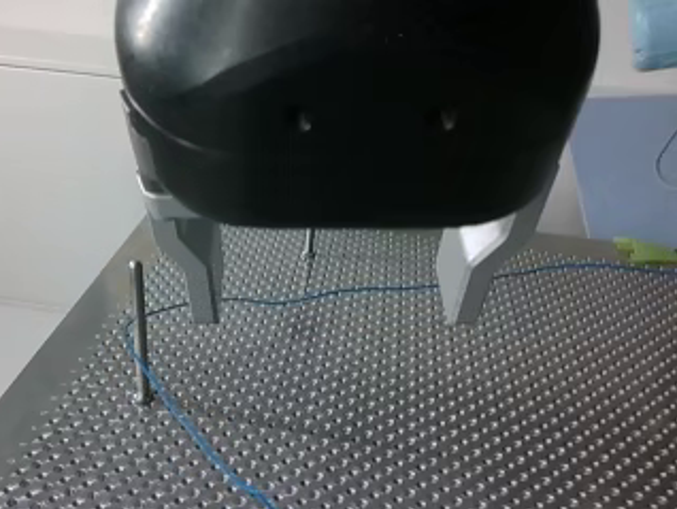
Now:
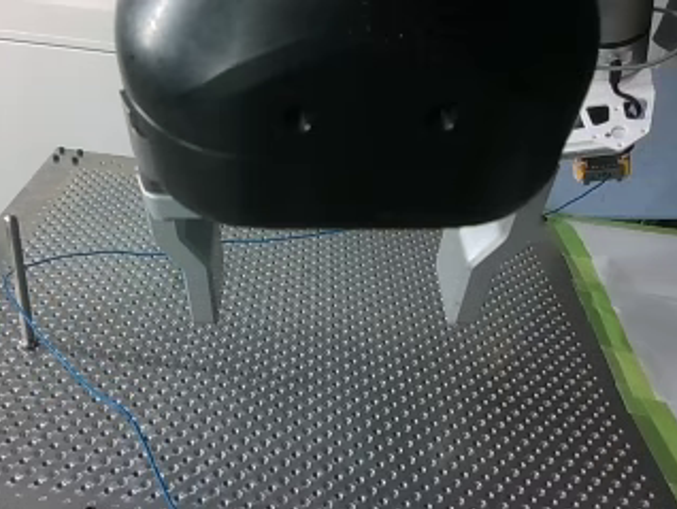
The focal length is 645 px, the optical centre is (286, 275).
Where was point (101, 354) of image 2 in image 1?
[219, 413]
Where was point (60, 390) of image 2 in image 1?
[177, 454]
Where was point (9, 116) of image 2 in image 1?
[118, 155]
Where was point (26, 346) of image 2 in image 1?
[141, 400]
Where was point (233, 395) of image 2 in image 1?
[367, 468]
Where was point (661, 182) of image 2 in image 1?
out of view
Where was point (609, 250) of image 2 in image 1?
out of view
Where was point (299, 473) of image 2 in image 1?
out of view
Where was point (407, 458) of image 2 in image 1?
out of view
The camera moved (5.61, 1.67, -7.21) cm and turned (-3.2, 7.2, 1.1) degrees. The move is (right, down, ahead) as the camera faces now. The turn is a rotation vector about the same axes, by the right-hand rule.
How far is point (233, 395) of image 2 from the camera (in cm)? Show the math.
In image 1: (367, 468)
Lens distortion: small
With the camera's turn undone = (367, 468) rotated by (3.2, -7.2, -1.1) degrees = (288, 427)
Disparity in x = 288 - 233 = 55 px
Pixels from centre = 288 - 286 = 2 px
Depth = (focal length · move right - pixels from centre · move ahead) / disparity = (645 · 5.61 - 2 · (-7.21)) / 55 = (3618.45 - (-14.42)) / 55 = 3632.87 / 55 = 66.1 cm
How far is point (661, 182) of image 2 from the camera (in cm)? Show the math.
In image 1: out of view, so can't triangulate
Depth ≈ 115.4 cm
